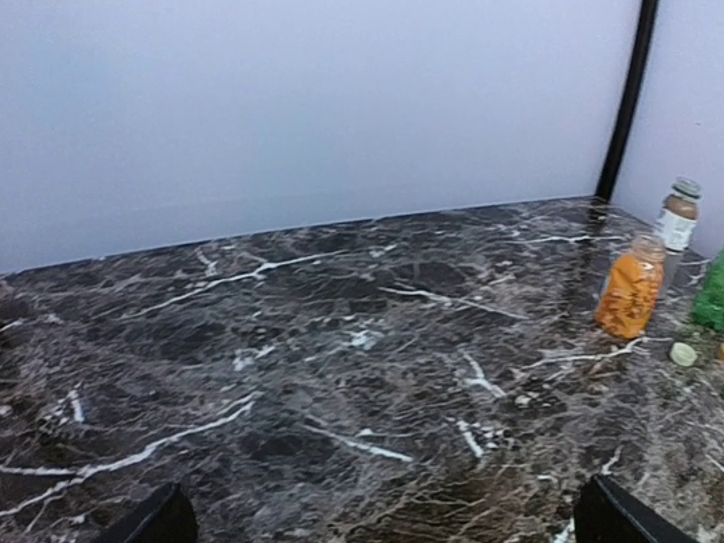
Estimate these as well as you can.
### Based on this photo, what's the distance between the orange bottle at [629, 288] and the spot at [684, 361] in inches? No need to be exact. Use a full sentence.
The distance of the orange bottle at [629, 288] from the spot at [684, 361] is about 4 in.

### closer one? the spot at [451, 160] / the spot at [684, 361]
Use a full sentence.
In the comparison between the spot at [451, 160] and the spot at [684, 361], the closer to the camera is the spot at [684, 361].

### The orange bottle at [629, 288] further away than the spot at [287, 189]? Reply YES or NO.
NO.

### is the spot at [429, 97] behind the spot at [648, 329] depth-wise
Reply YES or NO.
YES.

